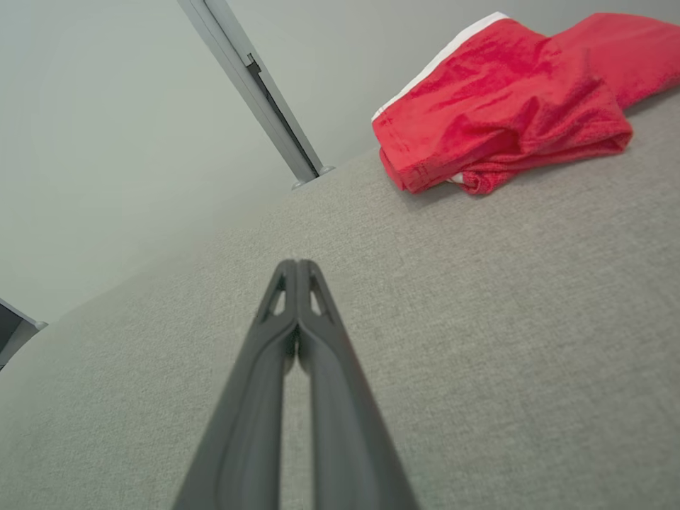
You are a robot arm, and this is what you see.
Is the separation between pixel [15, 336] and the camera under 300 cm? (yes/no)
yes
How far does pixel [499, 336] lie from the point of view of this shot?
It's 19.1 cm away.
Check if pixel [268, 110] is closer to camera than pixel [168, 328]. (yes/no)
no
How far is pixel [348, 206] from me, looking through this camera?
The depth is 34.2 cm.
Which is closer: pixel [475, 208], pixel [671, 253]?
Pixel [671, 253] is closest.
